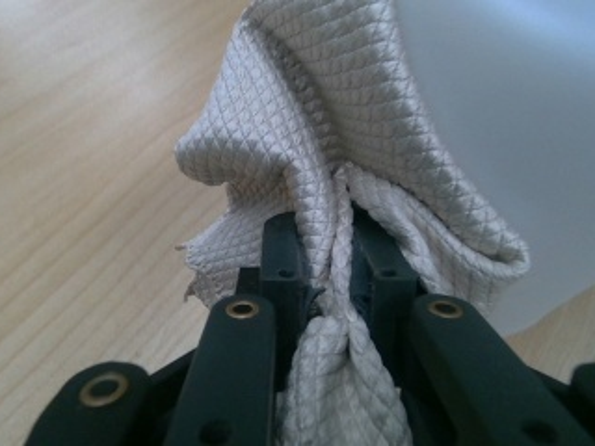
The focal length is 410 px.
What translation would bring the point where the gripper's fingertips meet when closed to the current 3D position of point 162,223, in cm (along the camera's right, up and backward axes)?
(-6.4, 0.7, -6.3)

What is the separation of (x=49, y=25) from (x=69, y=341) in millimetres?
210

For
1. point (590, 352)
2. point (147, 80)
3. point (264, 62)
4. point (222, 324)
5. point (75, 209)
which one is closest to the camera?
point (222, 324)

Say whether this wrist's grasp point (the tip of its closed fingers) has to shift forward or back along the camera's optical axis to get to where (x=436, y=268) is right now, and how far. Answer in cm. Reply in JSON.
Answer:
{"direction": "back", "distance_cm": 2.0}

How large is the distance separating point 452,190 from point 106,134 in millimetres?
178

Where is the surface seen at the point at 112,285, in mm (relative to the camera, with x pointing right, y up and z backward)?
(-76, -25, -161)

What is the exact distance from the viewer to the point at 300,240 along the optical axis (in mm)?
94

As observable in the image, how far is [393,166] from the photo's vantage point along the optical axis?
0.092 metres

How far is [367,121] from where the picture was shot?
89 millimetres

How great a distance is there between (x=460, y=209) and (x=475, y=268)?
14 mm

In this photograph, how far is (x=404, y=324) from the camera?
77 mm

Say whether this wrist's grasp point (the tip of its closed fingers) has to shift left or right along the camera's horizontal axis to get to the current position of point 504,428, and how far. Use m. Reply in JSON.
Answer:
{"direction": "right", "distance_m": 0.020}

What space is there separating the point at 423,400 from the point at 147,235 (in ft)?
0.455

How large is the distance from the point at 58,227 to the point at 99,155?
43mm

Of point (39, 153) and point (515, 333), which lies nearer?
point (515, 333)

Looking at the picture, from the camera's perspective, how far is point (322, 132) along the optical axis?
0.316ft

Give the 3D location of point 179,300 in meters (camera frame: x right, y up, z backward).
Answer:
(-0.047, -0.031, -0.159)

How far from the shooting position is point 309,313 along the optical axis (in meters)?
0.085

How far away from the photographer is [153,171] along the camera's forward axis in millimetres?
192

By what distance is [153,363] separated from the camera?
14.6cm

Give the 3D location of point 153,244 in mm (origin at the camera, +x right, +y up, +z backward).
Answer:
(-62, -9, -172)

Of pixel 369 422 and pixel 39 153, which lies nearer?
pixel 369 422

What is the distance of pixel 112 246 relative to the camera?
17.0cm

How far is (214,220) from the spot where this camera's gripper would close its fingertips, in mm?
78

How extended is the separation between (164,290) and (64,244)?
0.168ft

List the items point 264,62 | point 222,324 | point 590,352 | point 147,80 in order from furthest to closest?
point 147,80, point 590,352, point 264,62, point 222,324

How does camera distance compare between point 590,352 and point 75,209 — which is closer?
point 590,352
